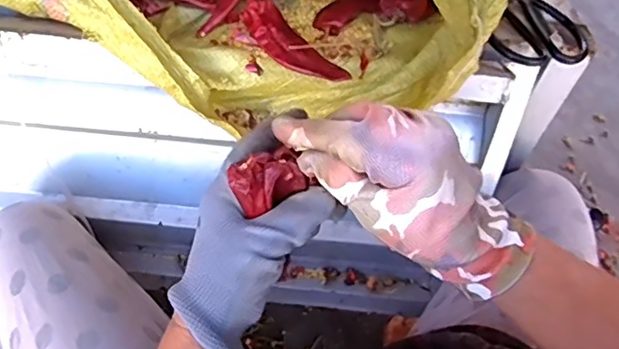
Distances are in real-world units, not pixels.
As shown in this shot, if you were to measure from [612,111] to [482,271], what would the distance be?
4.782 ft

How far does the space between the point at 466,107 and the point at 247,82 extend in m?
0.230

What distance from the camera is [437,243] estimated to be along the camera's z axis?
319 millimetres

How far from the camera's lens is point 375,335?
41.12 inches

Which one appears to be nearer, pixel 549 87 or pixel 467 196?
pixel 467 196

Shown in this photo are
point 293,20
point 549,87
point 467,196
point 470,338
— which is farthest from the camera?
point 549,87

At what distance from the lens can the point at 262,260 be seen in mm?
323

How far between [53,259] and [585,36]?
568 millimetres

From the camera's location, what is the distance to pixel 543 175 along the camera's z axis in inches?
27.91

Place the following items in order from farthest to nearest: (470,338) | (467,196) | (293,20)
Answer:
1. (293,20)
2. (470,338)
3. (467,196)

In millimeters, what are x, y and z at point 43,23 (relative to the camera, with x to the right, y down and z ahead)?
(-249, -141, 495)

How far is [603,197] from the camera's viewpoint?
4.587 feet

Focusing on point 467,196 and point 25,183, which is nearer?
point 467,196

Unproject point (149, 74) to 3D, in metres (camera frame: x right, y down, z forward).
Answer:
(-0.146, -0.091, 0.493)

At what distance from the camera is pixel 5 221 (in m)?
0.510

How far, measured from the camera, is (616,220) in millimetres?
1344

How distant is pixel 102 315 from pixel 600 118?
1.463m

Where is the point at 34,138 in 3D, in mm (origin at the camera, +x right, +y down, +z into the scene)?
(-287, -38, 551)

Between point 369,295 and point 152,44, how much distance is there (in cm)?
39.8

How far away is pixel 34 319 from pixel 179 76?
0.805ft

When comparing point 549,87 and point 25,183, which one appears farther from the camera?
point 549,87

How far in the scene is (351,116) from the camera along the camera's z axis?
31.8 centimetres

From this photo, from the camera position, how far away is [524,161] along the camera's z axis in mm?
742
